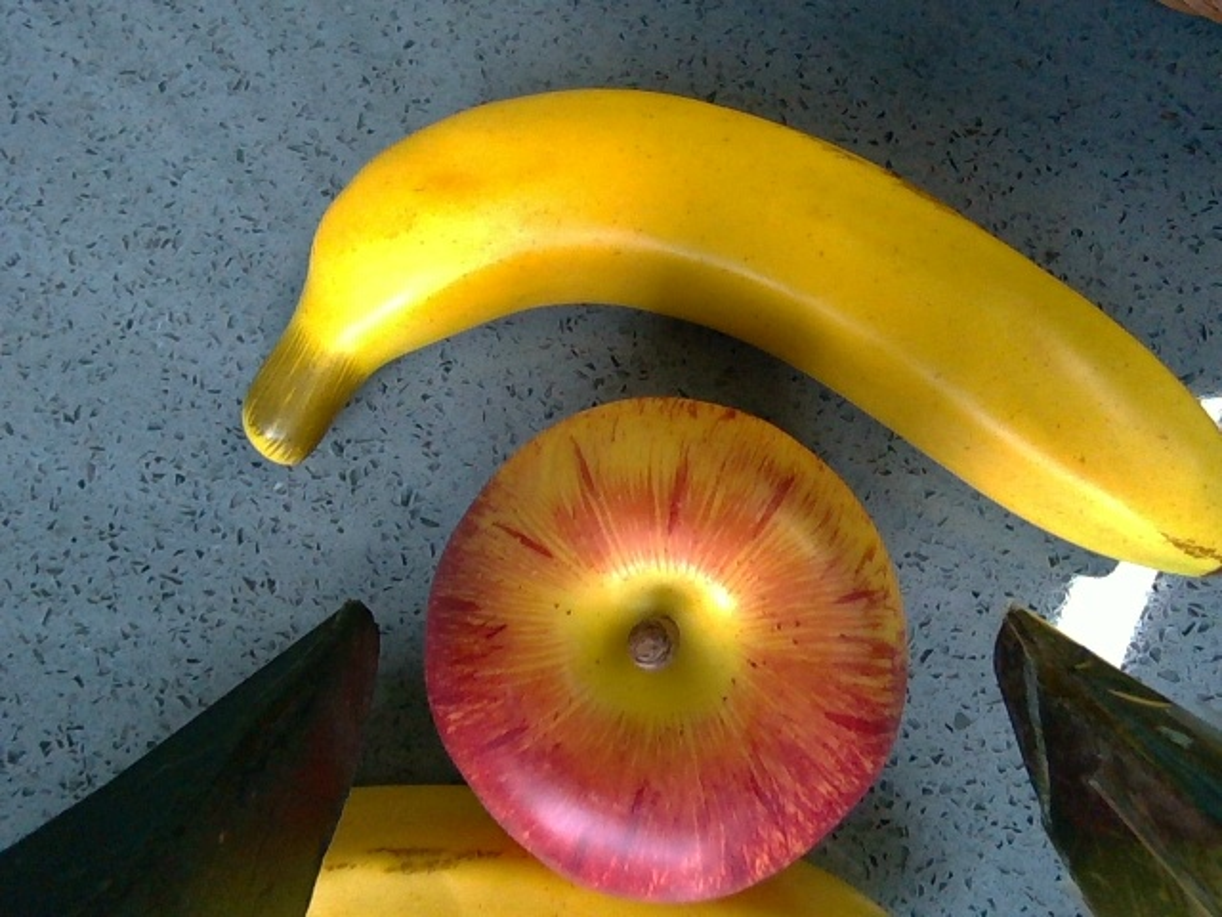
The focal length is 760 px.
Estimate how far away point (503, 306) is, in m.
0.155
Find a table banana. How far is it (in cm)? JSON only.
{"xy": [711, 214], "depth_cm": 13.9}
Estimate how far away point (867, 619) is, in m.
0.100
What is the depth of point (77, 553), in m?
0.173
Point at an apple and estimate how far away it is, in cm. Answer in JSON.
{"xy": [669, 648], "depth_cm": 9.8}
